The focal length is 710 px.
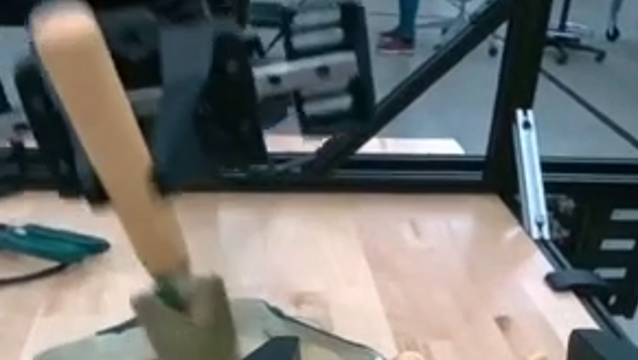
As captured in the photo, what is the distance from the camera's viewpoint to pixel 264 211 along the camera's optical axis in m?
0.773

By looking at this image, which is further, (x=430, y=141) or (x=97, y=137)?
(x=430, y=141)

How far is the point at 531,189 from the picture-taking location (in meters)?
0.781

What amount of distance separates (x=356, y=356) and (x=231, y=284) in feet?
1.096

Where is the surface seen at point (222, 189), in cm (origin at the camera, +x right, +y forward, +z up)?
(-10.8, 81.6, -1.3)

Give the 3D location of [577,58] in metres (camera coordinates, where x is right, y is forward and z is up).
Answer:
(1.840, 4.996, 0.859)

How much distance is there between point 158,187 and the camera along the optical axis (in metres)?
0.223

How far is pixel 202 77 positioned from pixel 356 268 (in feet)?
1.429

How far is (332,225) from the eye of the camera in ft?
2.473

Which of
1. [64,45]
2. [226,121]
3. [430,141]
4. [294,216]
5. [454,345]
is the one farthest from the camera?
[430,141]

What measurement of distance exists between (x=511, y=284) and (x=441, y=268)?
6.9cm

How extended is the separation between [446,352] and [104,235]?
35.3 cm

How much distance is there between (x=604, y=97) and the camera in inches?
163.67

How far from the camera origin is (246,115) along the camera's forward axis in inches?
11.20

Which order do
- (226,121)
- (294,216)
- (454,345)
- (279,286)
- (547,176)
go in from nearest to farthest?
(226,121) → (454,345) → (279,286) → (294,216) → (547,176)

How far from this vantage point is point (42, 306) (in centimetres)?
59.1

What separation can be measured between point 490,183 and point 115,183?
68.9cm

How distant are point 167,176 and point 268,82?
0.085m

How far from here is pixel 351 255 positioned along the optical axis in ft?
2.284

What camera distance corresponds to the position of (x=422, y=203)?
813 millimetres

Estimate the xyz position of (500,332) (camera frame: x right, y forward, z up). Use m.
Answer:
(0.155, 0.589, -0.130)

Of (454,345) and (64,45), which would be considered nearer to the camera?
(64,45)

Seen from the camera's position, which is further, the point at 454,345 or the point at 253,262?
the point at 253,262
